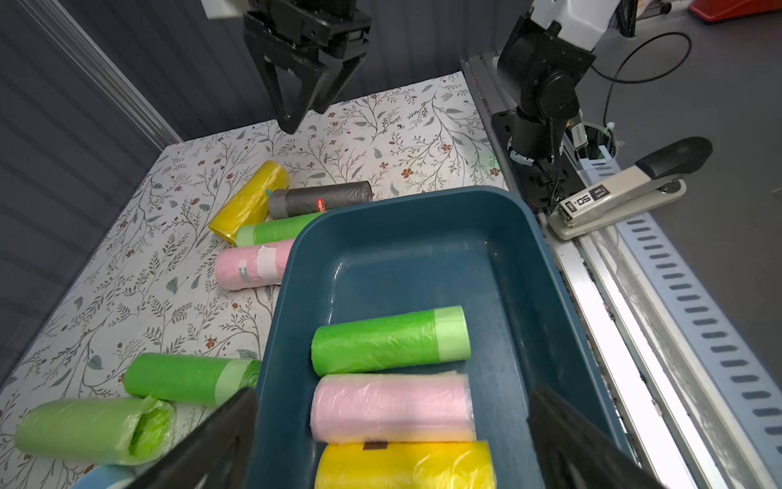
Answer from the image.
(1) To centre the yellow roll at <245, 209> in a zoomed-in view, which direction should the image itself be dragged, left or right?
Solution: right
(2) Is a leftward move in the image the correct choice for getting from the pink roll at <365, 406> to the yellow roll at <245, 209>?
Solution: yes
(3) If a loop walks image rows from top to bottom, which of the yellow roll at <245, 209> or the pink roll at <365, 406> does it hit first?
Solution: the yellow roll
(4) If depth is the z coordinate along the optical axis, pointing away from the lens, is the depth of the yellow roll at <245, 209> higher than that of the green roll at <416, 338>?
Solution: yes
